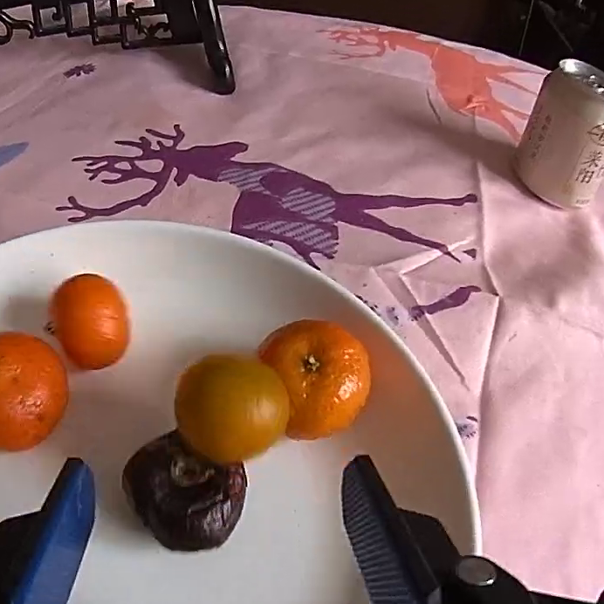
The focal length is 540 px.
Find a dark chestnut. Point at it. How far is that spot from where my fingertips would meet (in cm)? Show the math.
Where the fingertips would meet: pixel (226, 480), depth ≈ 12.9 cm
Dark chestnut: pixel (183, 497), depth ≈ 16.9 cm
Forward = object depth - fingertip depth = 16.9 - 12.9 = 4.0 cm
Right of the fingertips ≈ -1.4 cm
Down from the fingertips ≈ 1.7 cm
Total distance = sqrt(forward^2 + right^2 + down^2) = sqrt(4.0^2 + (-1.4)^2 + 1.7^2) = 4.6 cm
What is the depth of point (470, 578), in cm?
7.1
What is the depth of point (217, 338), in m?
0.226
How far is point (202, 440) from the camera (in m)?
0.164
